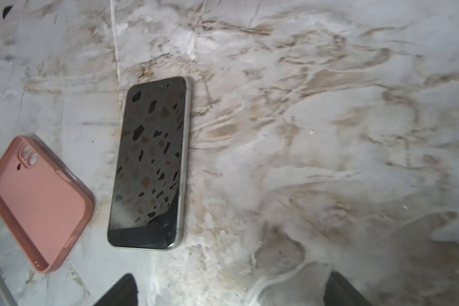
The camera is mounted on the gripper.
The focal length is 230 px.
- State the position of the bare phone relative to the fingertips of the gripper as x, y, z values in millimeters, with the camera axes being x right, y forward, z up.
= (-73, 110, 42)
